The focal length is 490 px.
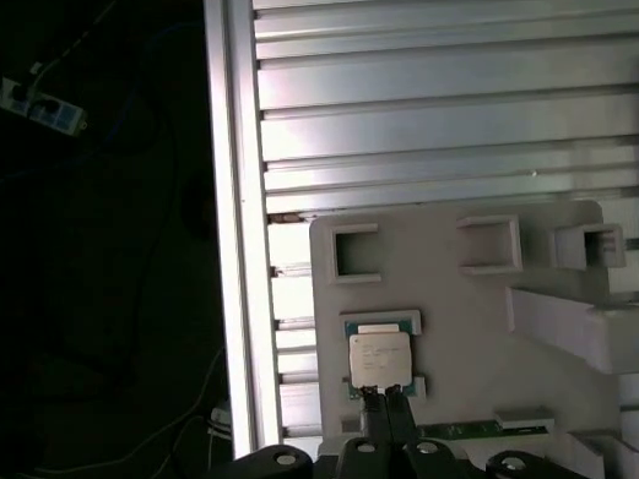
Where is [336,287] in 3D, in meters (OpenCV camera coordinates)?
(0.013, 0.035, 0.359)

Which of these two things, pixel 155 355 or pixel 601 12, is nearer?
pixel 601 12

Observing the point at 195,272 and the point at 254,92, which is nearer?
the point at 254,92

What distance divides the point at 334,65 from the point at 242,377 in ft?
0.807

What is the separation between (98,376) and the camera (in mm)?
1199

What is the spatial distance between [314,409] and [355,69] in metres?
0.259

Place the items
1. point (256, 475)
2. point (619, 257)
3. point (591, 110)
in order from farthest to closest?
point (591, 110), point (619, 257), point (256, 475)

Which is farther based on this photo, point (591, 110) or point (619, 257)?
point (591, 110)

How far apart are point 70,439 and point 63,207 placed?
0.565 meters

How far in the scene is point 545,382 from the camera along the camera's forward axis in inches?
13.81

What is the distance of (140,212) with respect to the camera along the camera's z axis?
3.924 feet

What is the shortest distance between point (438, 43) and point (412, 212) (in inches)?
5.22

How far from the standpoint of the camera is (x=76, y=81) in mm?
1206

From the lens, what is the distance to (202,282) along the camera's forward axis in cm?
118.7

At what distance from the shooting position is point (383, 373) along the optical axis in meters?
0.341

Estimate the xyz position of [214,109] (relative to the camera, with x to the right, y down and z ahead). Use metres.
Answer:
(-0.080, -0.100, 0.372)

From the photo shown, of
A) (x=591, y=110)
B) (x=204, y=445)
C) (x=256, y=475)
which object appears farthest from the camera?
(x=204, y=445)

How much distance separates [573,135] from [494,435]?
227 mm

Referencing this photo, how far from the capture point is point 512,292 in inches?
13.78

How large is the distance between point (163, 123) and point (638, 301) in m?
1.098

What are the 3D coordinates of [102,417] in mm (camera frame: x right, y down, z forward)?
(-526, 431, 1199)

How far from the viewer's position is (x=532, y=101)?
0.360 m

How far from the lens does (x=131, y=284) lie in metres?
1.195
